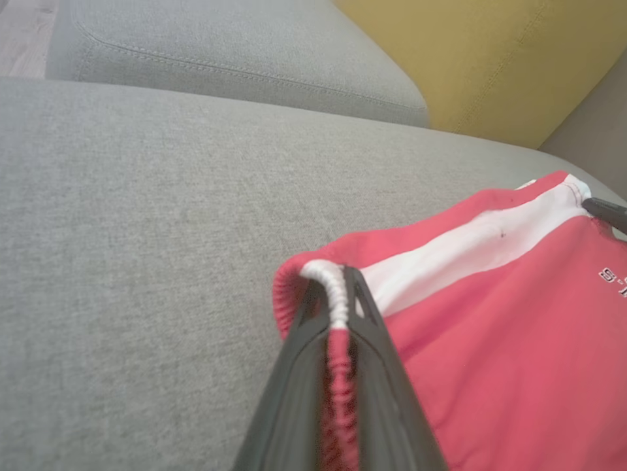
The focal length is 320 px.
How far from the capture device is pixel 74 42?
0.344 meters

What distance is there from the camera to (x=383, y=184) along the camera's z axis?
221 mm

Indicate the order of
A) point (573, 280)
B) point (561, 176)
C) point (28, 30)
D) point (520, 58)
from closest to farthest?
point (573, 280), point (561, 176), point (520, 58), point (28, 30)

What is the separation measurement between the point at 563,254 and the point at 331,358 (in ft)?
0.596

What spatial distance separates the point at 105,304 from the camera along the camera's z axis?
4.33 inches

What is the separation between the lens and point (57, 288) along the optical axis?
0.109 meters

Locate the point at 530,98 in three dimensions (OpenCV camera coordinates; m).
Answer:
(0.407, -0.258, 0.570)

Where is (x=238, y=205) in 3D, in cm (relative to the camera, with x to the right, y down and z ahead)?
(-3.7, -1.5, 16.2)

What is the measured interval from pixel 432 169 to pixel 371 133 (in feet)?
0.207

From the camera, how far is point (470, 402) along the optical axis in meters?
0.106

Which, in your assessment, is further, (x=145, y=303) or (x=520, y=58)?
(x=520, y=58)

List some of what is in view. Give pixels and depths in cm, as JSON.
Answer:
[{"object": "garment", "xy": [505, 314], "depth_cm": 13.4}]

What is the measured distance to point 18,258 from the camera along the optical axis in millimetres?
112

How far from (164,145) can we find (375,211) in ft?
0.410

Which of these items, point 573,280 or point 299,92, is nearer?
point 573,280

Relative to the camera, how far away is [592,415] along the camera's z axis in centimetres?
10.9

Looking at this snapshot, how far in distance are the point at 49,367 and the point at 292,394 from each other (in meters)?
0.080

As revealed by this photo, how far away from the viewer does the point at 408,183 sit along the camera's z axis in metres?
0.235
